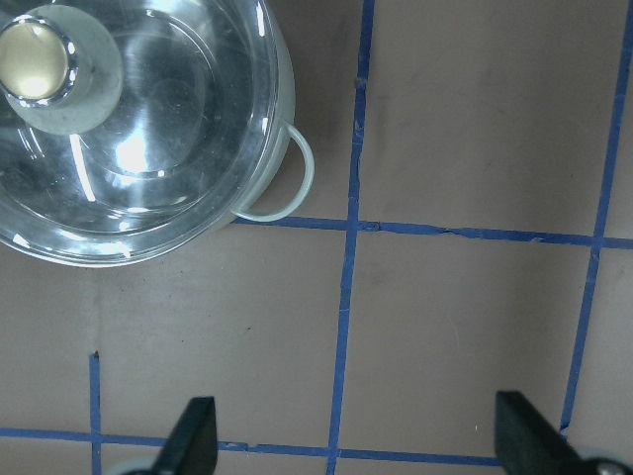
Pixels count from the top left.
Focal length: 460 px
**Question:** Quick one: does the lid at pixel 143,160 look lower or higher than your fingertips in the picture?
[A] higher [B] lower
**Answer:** [A] higher

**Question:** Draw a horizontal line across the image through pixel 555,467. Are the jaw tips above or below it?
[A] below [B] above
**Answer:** [B] above

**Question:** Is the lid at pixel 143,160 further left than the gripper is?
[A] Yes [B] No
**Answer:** [A] Yes

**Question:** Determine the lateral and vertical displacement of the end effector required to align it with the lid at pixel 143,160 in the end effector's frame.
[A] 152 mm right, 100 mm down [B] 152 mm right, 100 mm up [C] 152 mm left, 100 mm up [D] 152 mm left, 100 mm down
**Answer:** [C] 152 mm left, 100 mm up

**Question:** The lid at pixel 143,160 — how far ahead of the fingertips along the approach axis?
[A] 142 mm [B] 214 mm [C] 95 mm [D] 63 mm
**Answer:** [B] 214 mm

